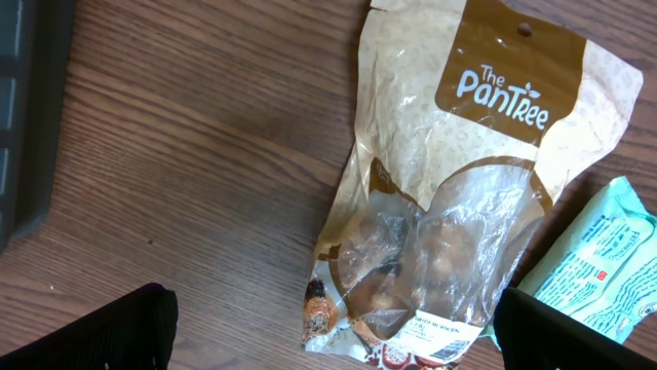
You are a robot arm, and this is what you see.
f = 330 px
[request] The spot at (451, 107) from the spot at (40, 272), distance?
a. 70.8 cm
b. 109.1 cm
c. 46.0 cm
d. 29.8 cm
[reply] d. 29.8 cm
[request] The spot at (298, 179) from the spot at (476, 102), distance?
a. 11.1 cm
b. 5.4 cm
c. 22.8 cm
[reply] a. 11.1 cm
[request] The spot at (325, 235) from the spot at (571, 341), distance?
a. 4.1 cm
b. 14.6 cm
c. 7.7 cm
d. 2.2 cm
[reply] b. 14.6 cm
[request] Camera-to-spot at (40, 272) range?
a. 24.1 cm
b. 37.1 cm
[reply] a. 24.1 cm
